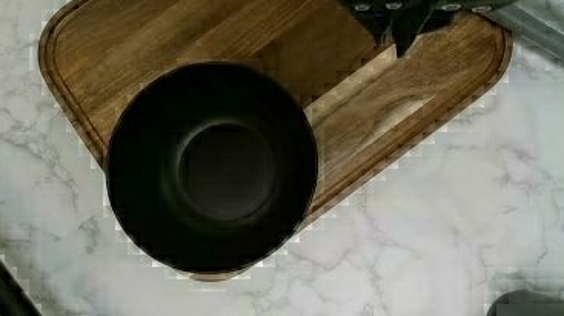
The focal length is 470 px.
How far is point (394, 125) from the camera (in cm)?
44.4
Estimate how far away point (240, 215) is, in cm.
43.0
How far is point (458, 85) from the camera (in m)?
0.446
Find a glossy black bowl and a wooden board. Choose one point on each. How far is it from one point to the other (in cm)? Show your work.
Glossy black bowl: pixel (212, 157), depth ≈ 44.0 cm
Wooden board: pixel (192, 5), depth ≈ 46.8 cm
Gap across the image ≈ 15.0 cm
Depth gap = 46.8 - 44.0 = 2.8 cm
Distance = sqrt(gap across the image^2 + depth gap^2) = sqrt(15.0^2 + 2.8^2) = 15.3 cm
